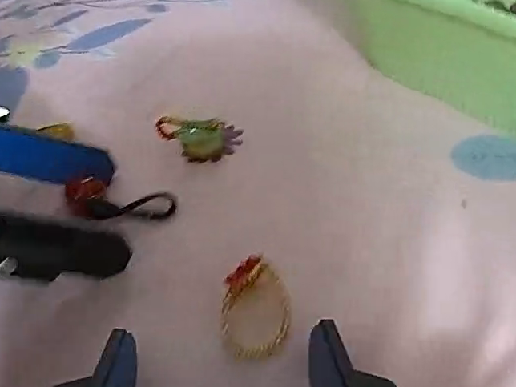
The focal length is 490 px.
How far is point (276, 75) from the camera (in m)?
0.222
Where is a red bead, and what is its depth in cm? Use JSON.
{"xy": [256, 311], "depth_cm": 13.9}
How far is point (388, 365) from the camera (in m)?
0.120
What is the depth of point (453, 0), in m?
0.143
